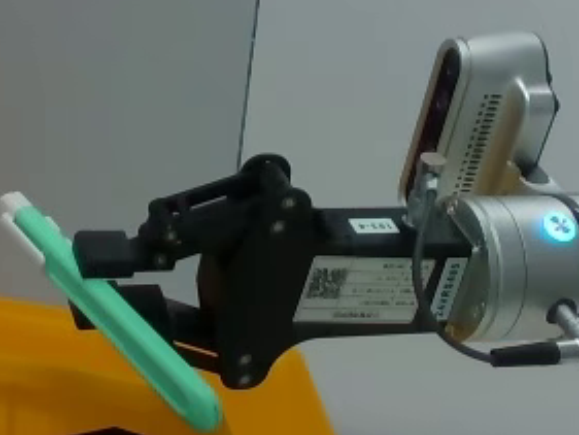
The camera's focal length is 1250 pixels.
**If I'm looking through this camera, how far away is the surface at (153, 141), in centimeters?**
That's 87.2 cm.

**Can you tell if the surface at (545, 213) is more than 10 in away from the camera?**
Yes.

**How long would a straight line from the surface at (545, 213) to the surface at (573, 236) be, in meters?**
That's roughly 0.014 m.

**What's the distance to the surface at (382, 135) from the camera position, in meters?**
0.950 m, roughly.

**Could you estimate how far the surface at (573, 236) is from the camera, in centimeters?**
51.4 cm or so.

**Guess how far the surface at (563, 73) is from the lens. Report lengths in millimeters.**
I'd estimate 902 mm.

